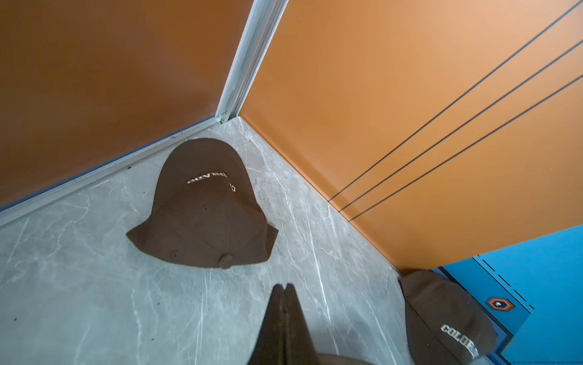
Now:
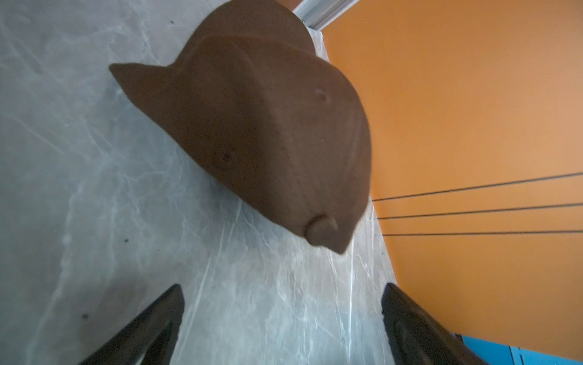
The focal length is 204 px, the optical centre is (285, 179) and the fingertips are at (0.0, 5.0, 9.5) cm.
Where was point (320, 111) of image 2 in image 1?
[205, 217]
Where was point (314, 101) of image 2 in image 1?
[201, 215]
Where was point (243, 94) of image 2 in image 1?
[172, 229]
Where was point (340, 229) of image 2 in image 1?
[232, 257]
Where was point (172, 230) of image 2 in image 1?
[177, 290]
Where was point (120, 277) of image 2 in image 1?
[161, 319]
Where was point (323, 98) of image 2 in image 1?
[206, 209]
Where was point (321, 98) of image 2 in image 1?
[202, 211]
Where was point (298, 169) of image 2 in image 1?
[200, 246]
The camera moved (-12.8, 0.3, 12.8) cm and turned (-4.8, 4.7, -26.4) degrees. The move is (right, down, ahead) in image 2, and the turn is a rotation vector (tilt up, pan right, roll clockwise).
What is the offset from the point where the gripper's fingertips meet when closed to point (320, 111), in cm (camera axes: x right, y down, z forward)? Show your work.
Same point in image 1: (205, 217)
Lens distortion: small
Corrected for the turn = (205, 217) rotated by (4.8, -4.7, 26.4) degrees = (181, 157)
Parallax in x = 181 - 320 = -139 px
Pixels from centre = 181 - 285 = -104 px
Depth = (focal length * move right - pixels from centre * move ahead) / parallax = (204 * (-12.8) - (-104) * 12.8) / (-139) = (-2611.2 - (-1331.2)) / (-139) = -1280 / (-139) = 9.2 cm
Right of the camera: about 1.6 cm
Down from the camera: about -2.8 cm
From the fingertips = (right, down, depth) - fingertips = (1.6, -2.8, 9.2) - (0.0, 5.0, 9.5) = (1.6, -7.8, -0.3) cm
If I closed now, would that point be between the fingertips? no
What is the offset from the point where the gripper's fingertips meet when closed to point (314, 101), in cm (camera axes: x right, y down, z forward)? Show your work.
Same point in image 1: (201, 215)
Lens distortion: small
Corrected for the turn = (201, 215) rotated by (4.8, -4.7, 26.4) degrees = (178, 153)
Parallax in x = 178 - 314 = -136 px
Pixels from centre = 178 - 285 = -107 px
Depth = (focal length * move right - pixels from centre * move ahead) / parallax = (204 * (-12.8) - (-107) * 12.8) / (-136) = (-2611.2 - (-1369.6)) / (-136) = -1241.6 / (-136) = 9.1 cm
Right of the camera: about 1.3 cm
Down from the camera: about -3.2 cm
From the fingertips = (right, down, depth) - fingertips = (1.3, -3.2, 9.1) - (0.0, 5.0, 9.5) = (1.3, -8.2, -0.4) cm
If I closed now, would that point be between the fingertips? no
